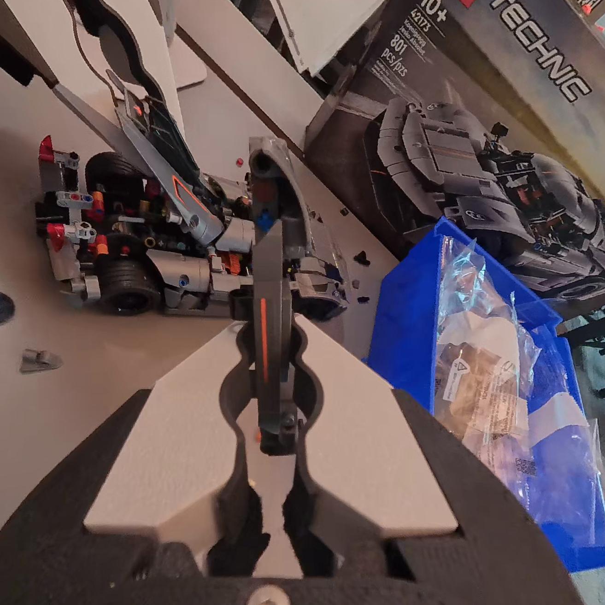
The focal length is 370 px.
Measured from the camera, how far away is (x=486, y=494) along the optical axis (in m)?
0.07

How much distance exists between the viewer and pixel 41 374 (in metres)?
0.23

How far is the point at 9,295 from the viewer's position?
240 millimetres

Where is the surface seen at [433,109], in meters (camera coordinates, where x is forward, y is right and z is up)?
(0.441, 0.136, 0.200)

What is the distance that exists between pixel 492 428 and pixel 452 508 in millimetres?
260

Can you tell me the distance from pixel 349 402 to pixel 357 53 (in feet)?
1.68

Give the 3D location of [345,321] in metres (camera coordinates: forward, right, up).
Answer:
(0.420, 0.046, -0.024)

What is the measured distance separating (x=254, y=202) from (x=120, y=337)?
197 mm

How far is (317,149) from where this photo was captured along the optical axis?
1.707 ft

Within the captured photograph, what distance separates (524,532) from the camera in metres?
0.06

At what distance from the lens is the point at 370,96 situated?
1.516ft

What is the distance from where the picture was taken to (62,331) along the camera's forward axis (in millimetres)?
248

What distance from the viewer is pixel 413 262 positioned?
43.4 cm

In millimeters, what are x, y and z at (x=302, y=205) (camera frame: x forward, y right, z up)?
(122, -1, 29)

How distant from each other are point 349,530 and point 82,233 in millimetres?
254

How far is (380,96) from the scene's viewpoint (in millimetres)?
458
